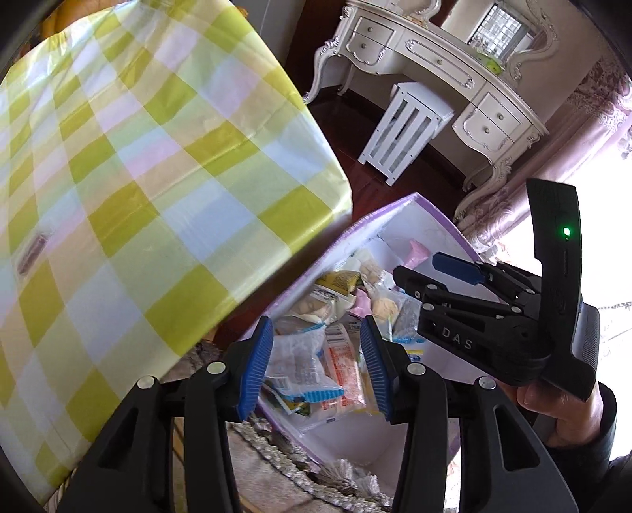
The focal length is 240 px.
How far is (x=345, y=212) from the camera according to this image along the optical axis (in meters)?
0.238

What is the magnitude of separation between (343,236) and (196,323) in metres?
0.154

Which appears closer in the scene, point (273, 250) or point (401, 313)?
point (273, 250)

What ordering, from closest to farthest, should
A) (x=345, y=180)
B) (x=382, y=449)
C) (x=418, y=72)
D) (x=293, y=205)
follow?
(x=293, y=205) < (x=345, y=180) < (x=382, y=449) < (x=418, y=72)

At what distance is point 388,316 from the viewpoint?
0.311 m

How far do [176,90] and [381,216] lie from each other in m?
0.294

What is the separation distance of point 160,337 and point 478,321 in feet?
0.633

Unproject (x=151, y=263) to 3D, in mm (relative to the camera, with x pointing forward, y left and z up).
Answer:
(145, 118, 0)

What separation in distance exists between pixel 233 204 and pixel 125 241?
3.71 inches

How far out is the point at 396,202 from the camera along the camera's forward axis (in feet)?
0.919

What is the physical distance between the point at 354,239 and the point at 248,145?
0.160 meters

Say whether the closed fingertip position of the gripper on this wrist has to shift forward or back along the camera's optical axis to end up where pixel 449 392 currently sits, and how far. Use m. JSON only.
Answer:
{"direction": "back", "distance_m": 0.064}

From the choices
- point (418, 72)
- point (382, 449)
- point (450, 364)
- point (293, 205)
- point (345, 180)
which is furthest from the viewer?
point (418, 72)

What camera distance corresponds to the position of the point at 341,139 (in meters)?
1.265

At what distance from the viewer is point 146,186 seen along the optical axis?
0.166 metres

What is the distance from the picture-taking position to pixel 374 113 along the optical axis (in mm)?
1480

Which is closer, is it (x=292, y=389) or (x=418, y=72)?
(x=292, y=389)

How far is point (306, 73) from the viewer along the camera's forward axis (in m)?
1.200

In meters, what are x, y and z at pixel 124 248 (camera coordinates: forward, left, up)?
(0.142, 0.146, 0.011)

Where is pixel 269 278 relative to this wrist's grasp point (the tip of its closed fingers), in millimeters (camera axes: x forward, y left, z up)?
(57, 37, 23)

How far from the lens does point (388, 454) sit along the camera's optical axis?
0.244 meters

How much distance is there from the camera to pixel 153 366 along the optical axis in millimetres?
122

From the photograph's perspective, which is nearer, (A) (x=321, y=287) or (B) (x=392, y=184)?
(A) (x=321, y=287)

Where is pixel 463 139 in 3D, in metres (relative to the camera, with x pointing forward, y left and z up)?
(0.910, -0.710, 0.594)

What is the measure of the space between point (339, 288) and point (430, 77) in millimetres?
1449

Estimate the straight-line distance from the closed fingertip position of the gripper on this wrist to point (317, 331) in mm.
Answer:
110

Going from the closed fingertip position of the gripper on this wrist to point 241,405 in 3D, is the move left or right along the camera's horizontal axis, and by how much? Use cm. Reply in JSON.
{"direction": "left", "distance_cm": 2.4}
